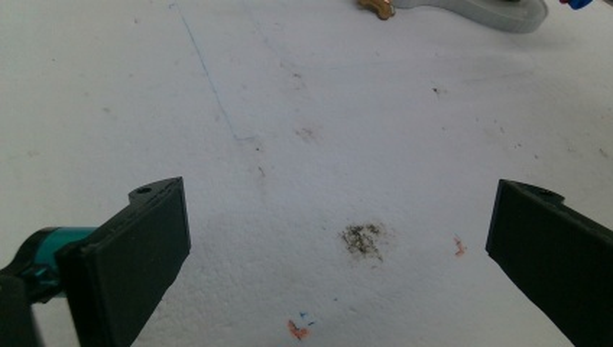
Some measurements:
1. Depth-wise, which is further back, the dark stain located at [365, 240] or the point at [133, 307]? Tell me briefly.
Looks like the dark stain located at [365, 240].
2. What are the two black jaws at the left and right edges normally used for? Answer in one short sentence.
They are used to grip and hold objects.
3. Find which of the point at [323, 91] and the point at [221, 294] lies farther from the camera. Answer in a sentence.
The point at [323, 91] is deeper.
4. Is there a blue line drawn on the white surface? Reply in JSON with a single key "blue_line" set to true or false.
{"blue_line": true}
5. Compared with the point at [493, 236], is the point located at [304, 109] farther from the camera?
yes
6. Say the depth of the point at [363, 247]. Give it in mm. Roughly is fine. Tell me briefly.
Roughly 158 millimetres from the viewpoint.
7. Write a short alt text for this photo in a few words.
Black gripper jaws above a marked white surface
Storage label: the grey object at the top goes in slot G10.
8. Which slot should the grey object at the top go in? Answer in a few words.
Slot G10
